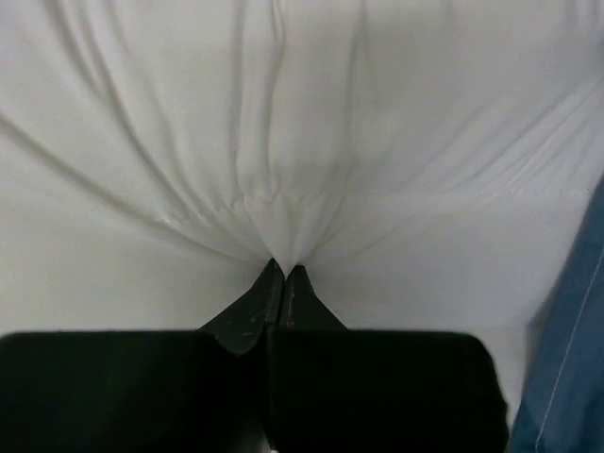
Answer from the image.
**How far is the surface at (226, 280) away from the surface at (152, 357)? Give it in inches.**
5.4 in

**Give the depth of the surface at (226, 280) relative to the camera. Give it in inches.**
6.5 in

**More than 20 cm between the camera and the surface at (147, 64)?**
nope

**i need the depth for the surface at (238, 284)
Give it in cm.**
16.5 cm

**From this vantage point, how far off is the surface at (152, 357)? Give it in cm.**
3.1 cm

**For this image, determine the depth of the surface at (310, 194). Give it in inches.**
6.0 in

